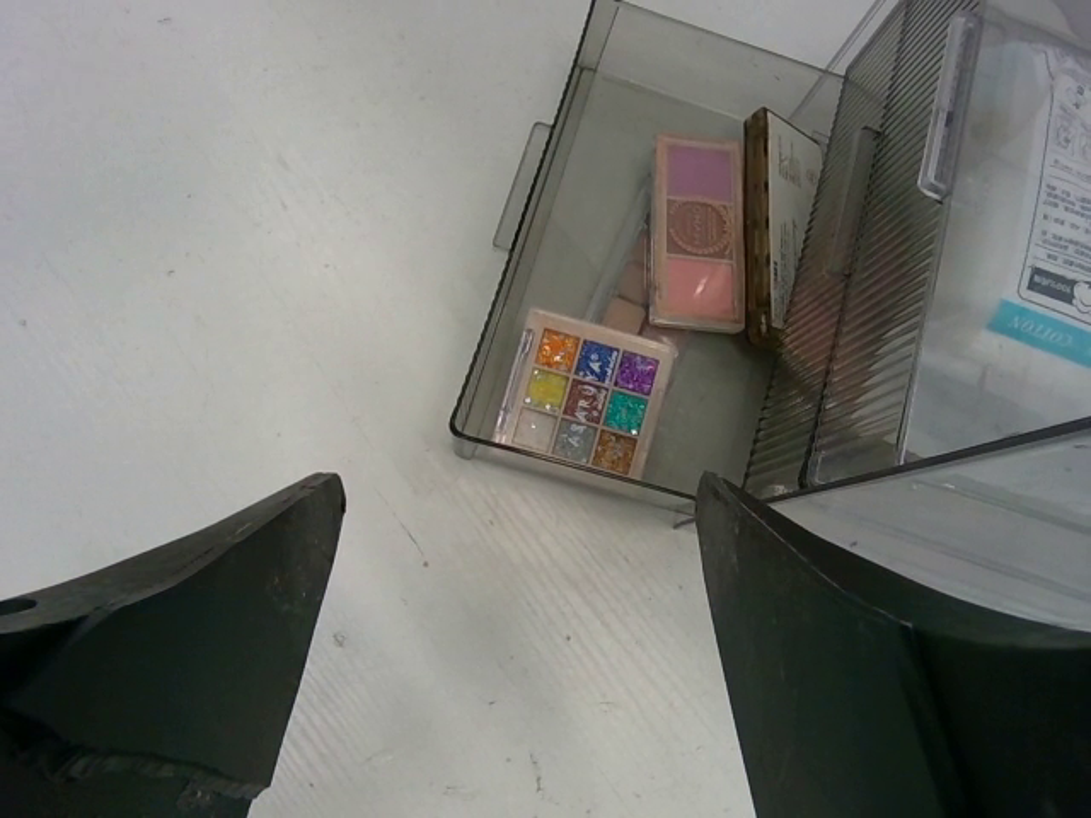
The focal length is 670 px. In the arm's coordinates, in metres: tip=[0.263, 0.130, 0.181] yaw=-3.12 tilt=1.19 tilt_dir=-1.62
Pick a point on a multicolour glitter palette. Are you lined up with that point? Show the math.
Multicolour glitter palette: at (588, 382)
Spot straight below the gripper: (472, 557)
Offset right in the picture ~ 0.049 m
Offset up in the picture ~ 0.078 m
Picture right, in the arm's axes = (cos(yaw), sin(yaw)) = (cos(-3.12), sin(-3.12)) = (-1.000, -0.022)
Picture up, in the arm's axes = (-sin(yaw), cos(yaw)) = (0.022, -1.000)
Move = offset right * picture right + offset up * picture up = 0.049 * (-1.000, -0.022) + 0.078 * (0.022, -1.000) = (-0.047, -0.079) m
Target = tip + move = (0.263, 0.130) + (-0.047, -0.079) = (0.216, 0.051) m
Distance to move = sqrt((-0.047)**2 + (-0.079)**2) = 0.092 m
Lined up (within 0.02 m)? 0.092 >= 0.02, so no
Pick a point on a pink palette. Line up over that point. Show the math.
Pink palette: at (699, 282)
Spot straight below the gripper: (472, 557)
Offset right in the picture ~ 0.103 m
Offset up in the picture ~ 0.132 m
Picture right, in the arm's axes = (cos(yaw), sin(yaw)) = (cos(-3.12), sin(-3.12)) = (-1.000, -0.022)
Picture up, in the arm's axes = (-sin(yaw), cos(yaw)) = (0.022, -1.000)
Move = offset right * picture right + offset up * picture up = 0.103 * (-1.000, -0.022) + 0.132 * (0.022, -1.000) = (-0.100, -0.134) m
Target = tip + move = (0.263, 0.130) + (-0.100, -0.134) = (0.163, -0.004) m
Distance to move = sqrt((-0.100)**2 + (-0.134)**2) = 0.167 m
Already lined up (within 0.02 m)? 0.167 >= 0.02, so no
